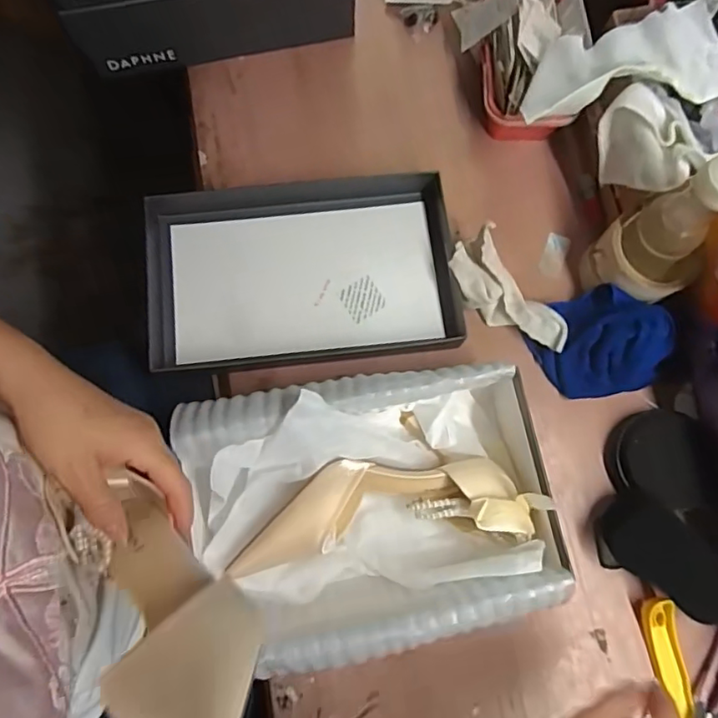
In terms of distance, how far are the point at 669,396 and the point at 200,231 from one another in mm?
510

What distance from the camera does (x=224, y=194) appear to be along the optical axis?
580 millimetres

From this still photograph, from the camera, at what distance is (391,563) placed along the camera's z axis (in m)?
0.50

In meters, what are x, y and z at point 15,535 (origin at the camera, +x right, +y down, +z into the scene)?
(-0.182, 0.094, 0.302)

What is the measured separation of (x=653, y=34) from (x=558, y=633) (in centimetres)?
56.6

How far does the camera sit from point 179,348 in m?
0.56

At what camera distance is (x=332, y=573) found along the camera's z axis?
499 millimetres

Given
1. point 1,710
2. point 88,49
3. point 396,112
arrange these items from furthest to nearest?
point 396,112
point 88,49
point 1,710

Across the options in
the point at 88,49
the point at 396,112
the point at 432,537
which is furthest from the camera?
the point at 396,112

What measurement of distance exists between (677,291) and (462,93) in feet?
1.12

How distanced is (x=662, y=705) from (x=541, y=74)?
1.727 feet

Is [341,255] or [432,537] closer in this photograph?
[432,537]

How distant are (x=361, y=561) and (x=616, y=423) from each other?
284mm

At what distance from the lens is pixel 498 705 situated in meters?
0.51

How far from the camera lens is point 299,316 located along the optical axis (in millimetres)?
580

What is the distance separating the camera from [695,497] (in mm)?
519

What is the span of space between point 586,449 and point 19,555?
0.48m

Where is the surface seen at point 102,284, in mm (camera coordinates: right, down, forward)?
(-569, -165, 1256)

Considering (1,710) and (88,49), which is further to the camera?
(88,49)

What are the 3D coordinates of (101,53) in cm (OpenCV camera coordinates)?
(-27.6, -32.7, 60.6)

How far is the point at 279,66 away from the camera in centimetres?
66.0

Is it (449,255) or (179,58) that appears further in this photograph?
(179,58)

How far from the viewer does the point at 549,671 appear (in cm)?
51.5
